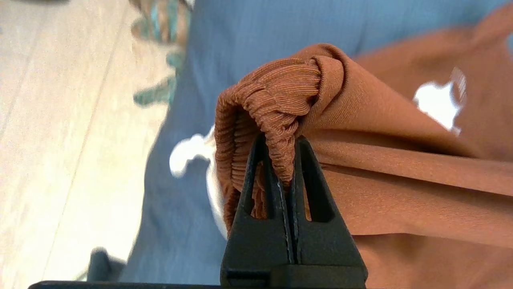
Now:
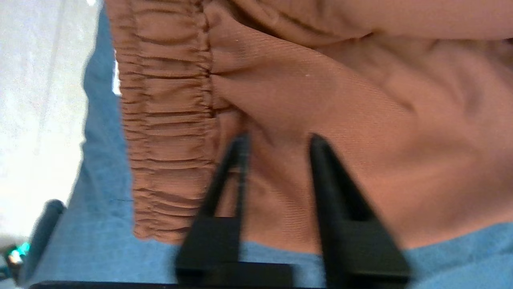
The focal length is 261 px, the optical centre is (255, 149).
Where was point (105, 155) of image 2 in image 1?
[177, 201]
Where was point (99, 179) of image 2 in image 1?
[170, 220]
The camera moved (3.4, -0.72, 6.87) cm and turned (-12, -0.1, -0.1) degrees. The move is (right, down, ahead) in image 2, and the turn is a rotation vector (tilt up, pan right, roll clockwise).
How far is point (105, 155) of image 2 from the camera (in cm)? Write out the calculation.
Match in image 1: (177, 201)
Lens distortion: small
Without the rotation = (177, 201) rotated by (12, 0.1, 0.1) degrees = (179, 146)
Parallax in x = 179 - 105 = 74 px
Pixels from centre = 179 - 255 = -76 px
Depth = (focal length · move right - pixels from centre · move ahead) / parallax = (261 · 3.4 - (-76) · 6.87) / 74 = (887.4 - (-522.12)) / 74 = 1409.52 / 74 = 19.0 cm
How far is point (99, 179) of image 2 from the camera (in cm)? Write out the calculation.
Match in image 1: (170, 220)
Lens distortion: small
Without the rotation = (170, 220) rotated by (12, 0.1, 0.1) degrees = (173, 164)
Parallax in x = 173 - 99 = 74 px
Pixels from centre = 173 - 255 = -82 px
Depth = (focal length · move right - pixels from centre · move ahead) / parallax = (261 · 3.4 - (-82) · 6.87) / 74 = (887.4 - (-563.34)) / 74 = 1450.74 / 74 = 19.6 cm
